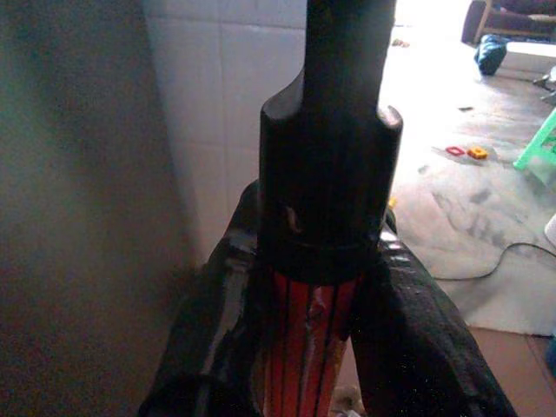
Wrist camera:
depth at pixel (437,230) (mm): 1257
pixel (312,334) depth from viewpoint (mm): 76
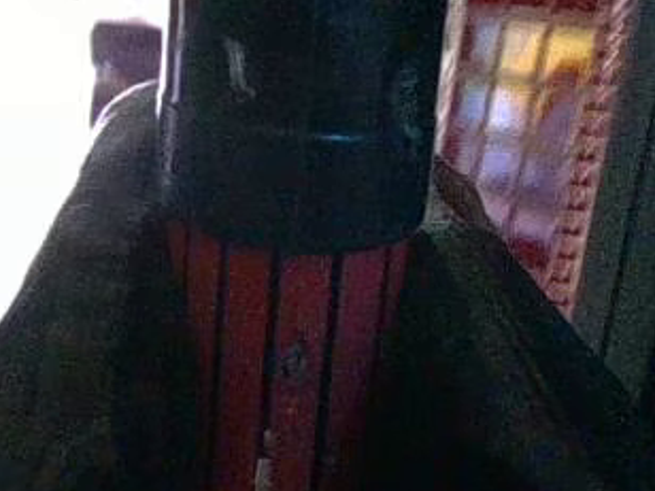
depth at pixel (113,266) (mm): 67
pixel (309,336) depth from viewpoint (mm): 71
